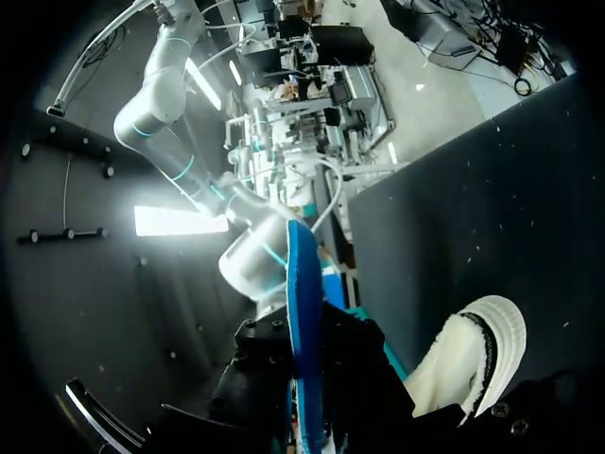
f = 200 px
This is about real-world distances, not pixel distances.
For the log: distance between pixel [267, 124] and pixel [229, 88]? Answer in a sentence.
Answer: It comes to 4.35m.
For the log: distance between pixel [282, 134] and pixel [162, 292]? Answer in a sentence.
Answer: It comes to 3.54m.
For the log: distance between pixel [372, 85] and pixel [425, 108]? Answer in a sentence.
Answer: It comes to 0.71m.
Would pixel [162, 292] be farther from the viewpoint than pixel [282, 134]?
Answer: No.
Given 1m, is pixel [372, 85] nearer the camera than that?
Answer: No.
